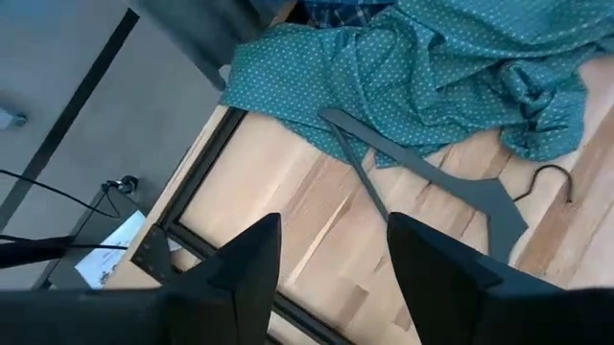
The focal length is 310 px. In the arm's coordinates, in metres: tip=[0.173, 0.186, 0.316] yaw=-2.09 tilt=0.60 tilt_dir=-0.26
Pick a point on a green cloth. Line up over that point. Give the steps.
Green cloth: pixel (457, 67)
Spot straight below the gripper: (358, 241)
Error right in the image ≈ 0.131 m
Error up in the image ≈ 0.211 m
Image right, in the arm's axes = (cos(yaw), sin(yaw)) = (cos(-2.09), sin(-2.09)) = (-0.496, -0.868)
Image up, in the arm's axes = (-sin(yaw), cos(yaw)) = (0.868, -0.496)
Move = error right × image right + error up × image up = 0.131 × (-0.496, -0.868) + 0.211 × (0.868, -0.496) = (0.118, -0.218) m
Target = tip + move = (0.173, 0.186) + (0.118, -0.218) = (0.291, -0.032) m
Length of the move = √(0.118² + (-0.218)²) = 0.248 m
Lined up before the move (within 0.02 m)? 0.248 ≥ 0.02, so no
